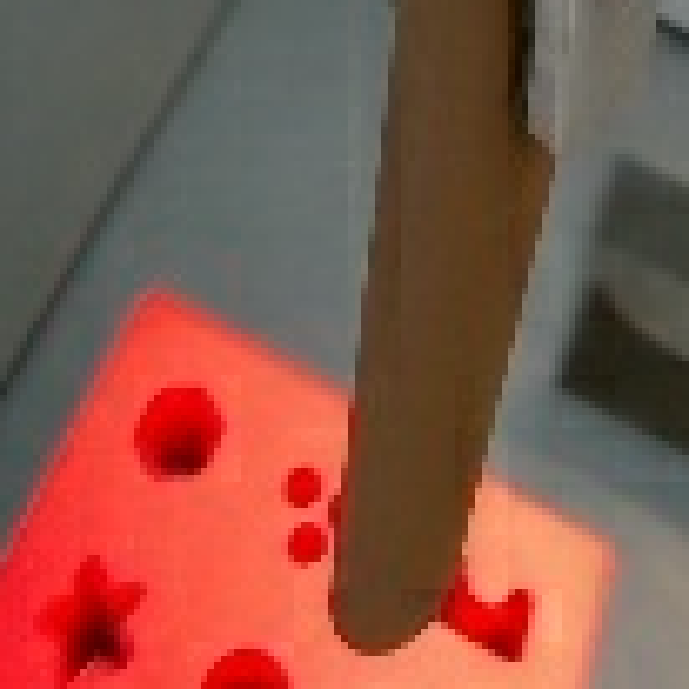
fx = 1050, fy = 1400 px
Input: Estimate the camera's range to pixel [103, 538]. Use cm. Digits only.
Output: 44.5
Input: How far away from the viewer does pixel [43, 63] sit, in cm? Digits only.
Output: 54.4
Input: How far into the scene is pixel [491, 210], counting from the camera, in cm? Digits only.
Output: 15.5
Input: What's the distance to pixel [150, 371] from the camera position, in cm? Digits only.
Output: 47.9
